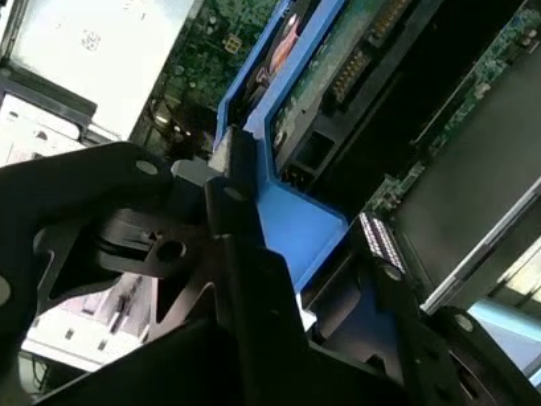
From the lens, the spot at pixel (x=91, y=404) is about 6.2 cm away.
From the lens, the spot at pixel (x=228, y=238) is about 9.5 cm away.
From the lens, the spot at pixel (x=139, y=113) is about 30.2 cm away.
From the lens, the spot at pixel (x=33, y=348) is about 59.3 cm away.
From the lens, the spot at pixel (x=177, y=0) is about 27.4 cm away.
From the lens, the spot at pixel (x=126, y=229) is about 10.2 cm away.
